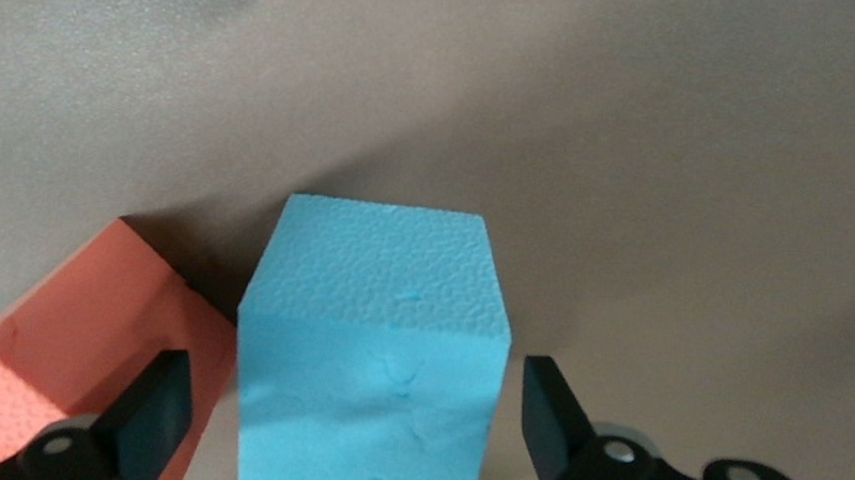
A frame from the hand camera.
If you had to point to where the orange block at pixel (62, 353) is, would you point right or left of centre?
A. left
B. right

A

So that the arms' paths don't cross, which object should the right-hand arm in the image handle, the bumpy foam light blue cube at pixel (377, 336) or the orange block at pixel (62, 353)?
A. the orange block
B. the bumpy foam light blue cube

B

